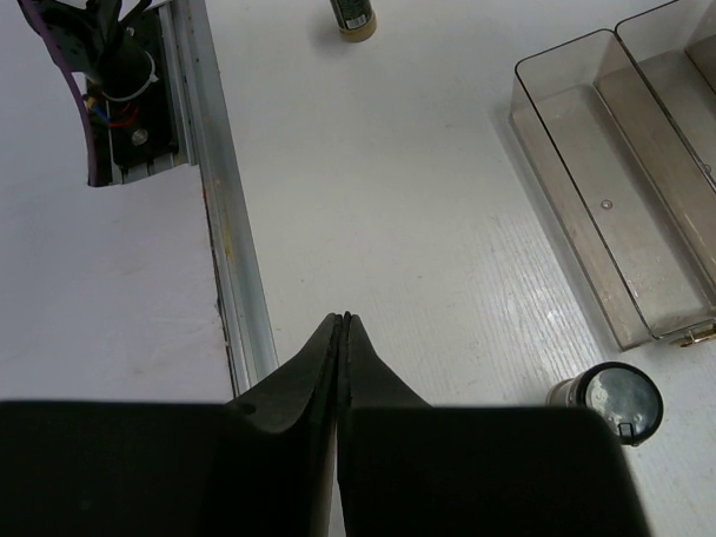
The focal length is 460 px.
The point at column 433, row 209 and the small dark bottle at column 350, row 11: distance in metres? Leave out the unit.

0.211

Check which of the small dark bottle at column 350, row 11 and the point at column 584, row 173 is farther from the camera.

small dark bottle at column 350, row 11

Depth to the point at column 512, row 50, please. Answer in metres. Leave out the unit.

0.429

